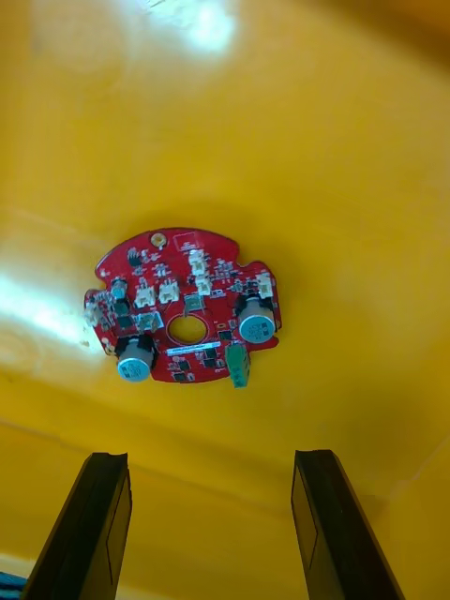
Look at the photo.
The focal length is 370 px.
### Could you tell me how far apart the small green connector seen at (x=238, y=361) and the circuit board seen at (x=144, y=284) really are? (Unit: inches) No need to be exact. Spell it out.
Two inches

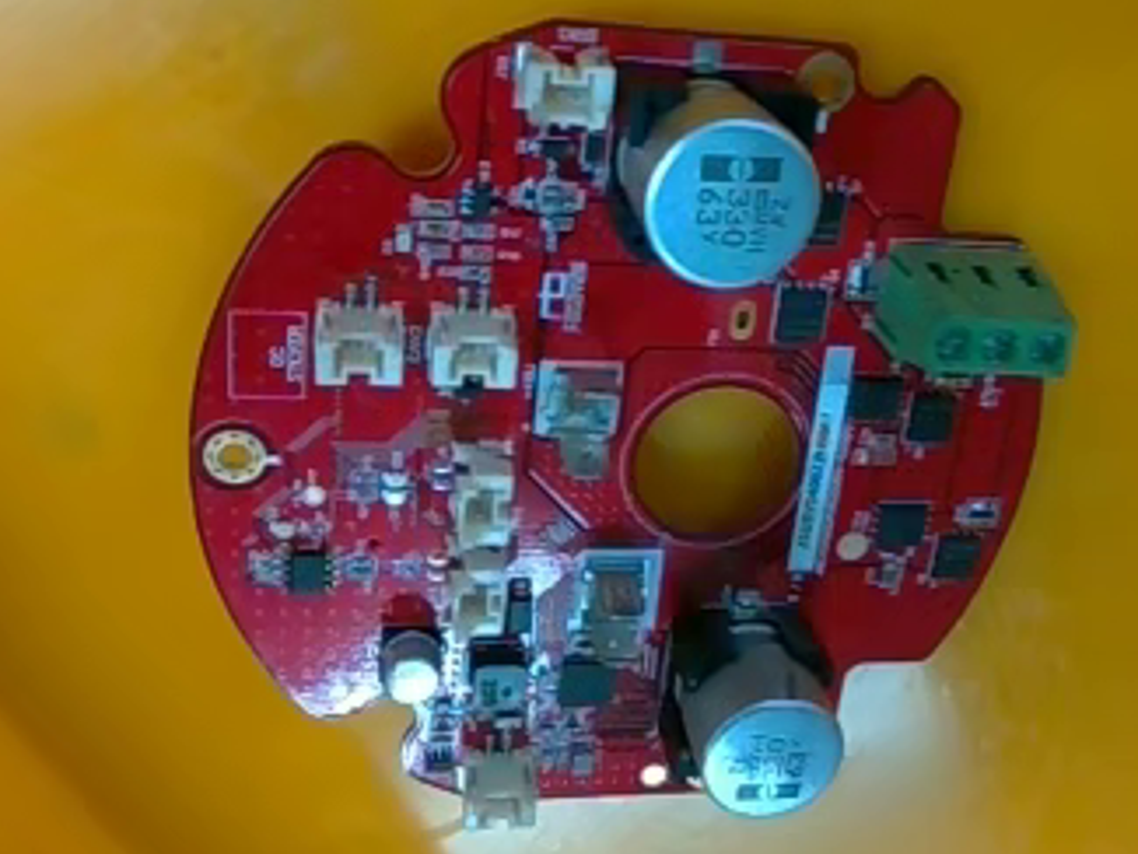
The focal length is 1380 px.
### Could you tell me how far apart the small green connector seen at (x=929, y=306) and the white connector seen at (x=453, y=344) really are? (Unit: inches) No need to be exact. Spell it out.
Two inches

